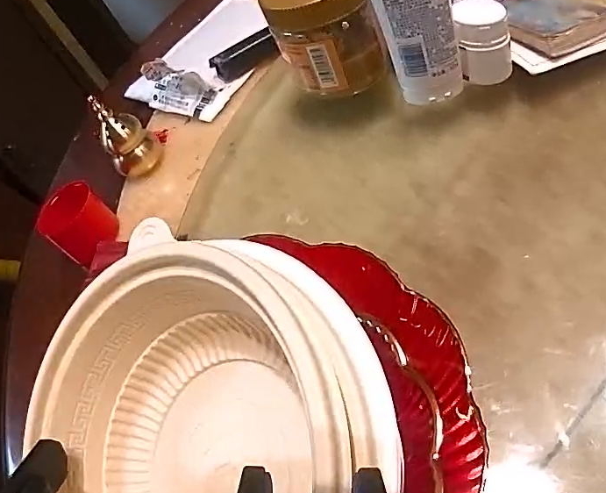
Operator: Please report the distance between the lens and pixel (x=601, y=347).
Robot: Estimated at 9.6 in.
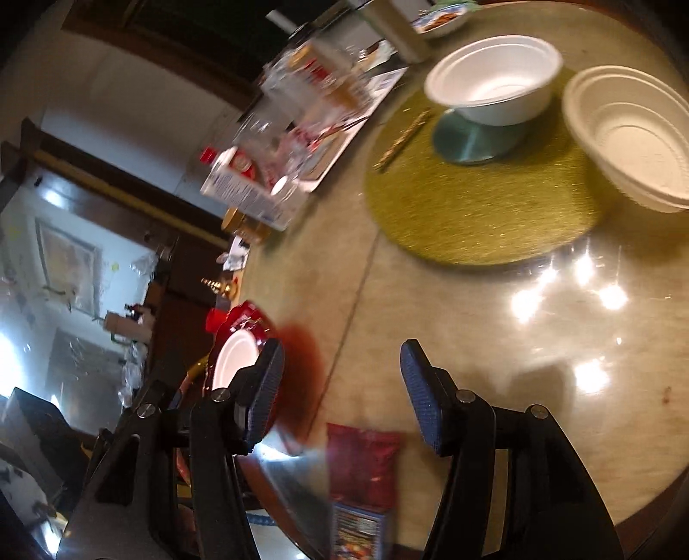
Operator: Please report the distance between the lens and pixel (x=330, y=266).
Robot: Estimated at 14.0 in.
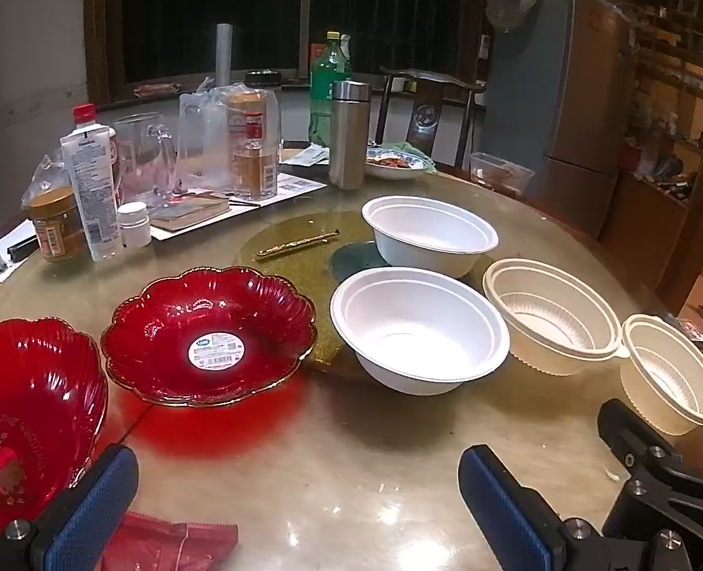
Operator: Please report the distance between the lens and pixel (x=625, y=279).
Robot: Estimated at 23.4 in.
